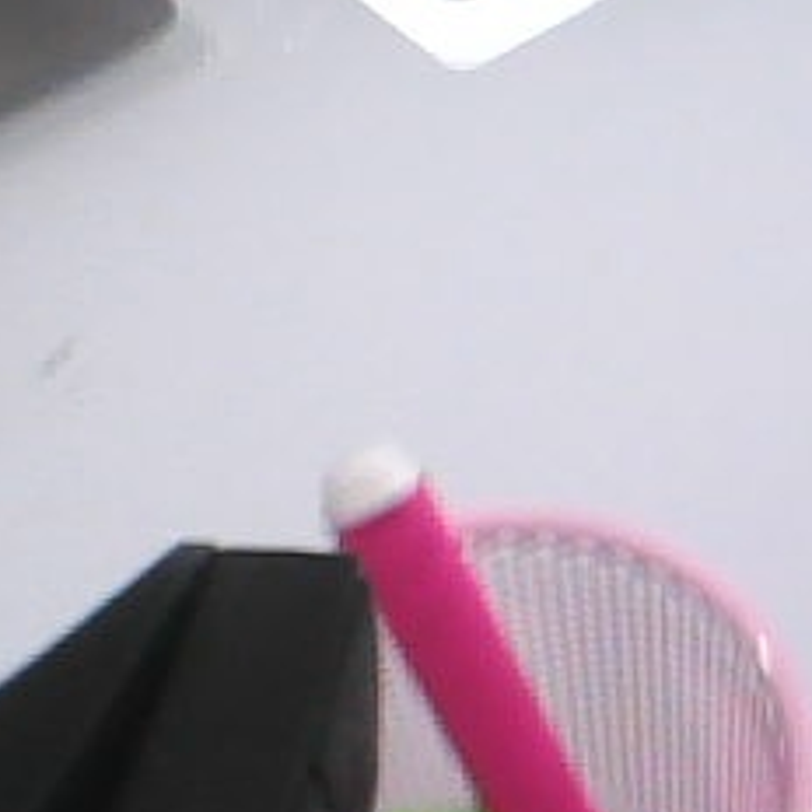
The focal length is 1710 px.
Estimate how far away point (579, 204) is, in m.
0.44
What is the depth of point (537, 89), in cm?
47.3
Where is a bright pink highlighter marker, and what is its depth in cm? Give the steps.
Location: (383, 509)
Edge pixels: (455, 751), (541, 705)
Apparent size = √((541 - 455)² + (751 - 705)²) = 98 px
Real size ≈ 1.4 cm
Depth = focal length · real size / apparent size = 1710 · 1.4 / 98 = 24.4 cm
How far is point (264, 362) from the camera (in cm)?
40.9
